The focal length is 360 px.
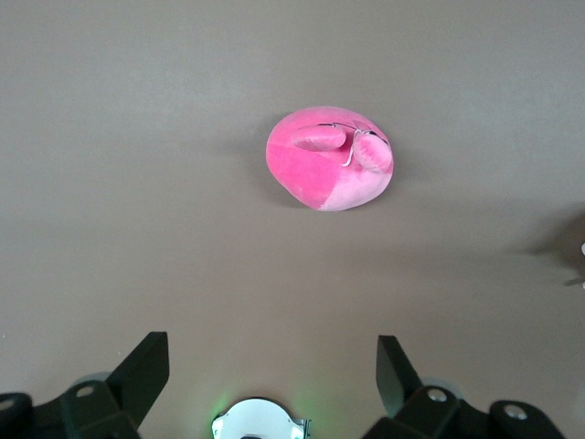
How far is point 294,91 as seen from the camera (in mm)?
562

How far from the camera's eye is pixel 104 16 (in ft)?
1.81

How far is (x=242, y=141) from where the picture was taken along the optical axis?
1.918ft

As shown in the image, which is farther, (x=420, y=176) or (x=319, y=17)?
(x=420, y=176)

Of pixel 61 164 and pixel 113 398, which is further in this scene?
pixel 61 164

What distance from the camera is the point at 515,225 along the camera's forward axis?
0.59m

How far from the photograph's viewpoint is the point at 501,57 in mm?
534

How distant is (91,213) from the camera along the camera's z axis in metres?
0.63

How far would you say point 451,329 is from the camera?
64.0 centimetres

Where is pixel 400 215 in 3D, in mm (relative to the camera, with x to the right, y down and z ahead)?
(179, -14, 599)

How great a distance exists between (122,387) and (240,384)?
2.076 feet

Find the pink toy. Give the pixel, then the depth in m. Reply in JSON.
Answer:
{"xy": [319, 169], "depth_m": 0.441}

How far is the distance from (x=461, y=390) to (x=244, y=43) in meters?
0.72

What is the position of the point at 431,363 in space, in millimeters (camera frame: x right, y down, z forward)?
(255, 261, 657)

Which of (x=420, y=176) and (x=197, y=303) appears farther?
(x=197, y=303)

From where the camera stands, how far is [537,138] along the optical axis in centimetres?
55.9

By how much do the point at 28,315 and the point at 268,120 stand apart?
596 millimetres

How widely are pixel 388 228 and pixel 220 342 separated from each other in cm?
37.6
